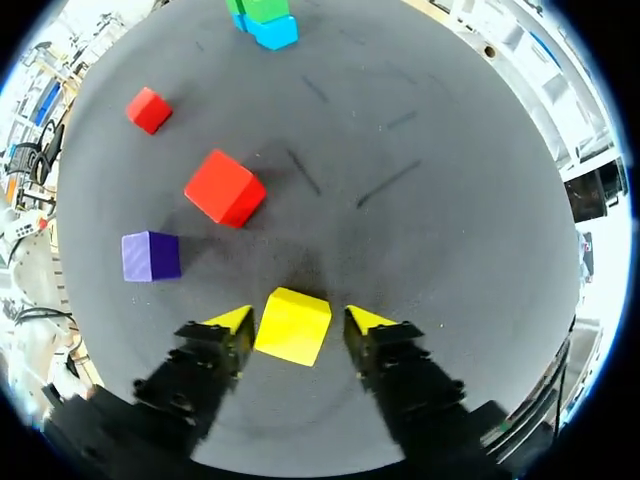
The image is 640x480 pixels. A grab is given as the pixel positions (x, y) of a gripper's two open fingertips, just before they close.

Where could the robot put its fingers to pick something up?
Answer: [[253, 303], [341, 330]]

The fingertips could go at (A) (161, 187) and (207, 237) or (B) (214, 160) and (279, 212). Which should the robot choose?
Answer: B

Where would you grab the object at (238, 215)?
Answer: [[211, 224], [258, 168]]

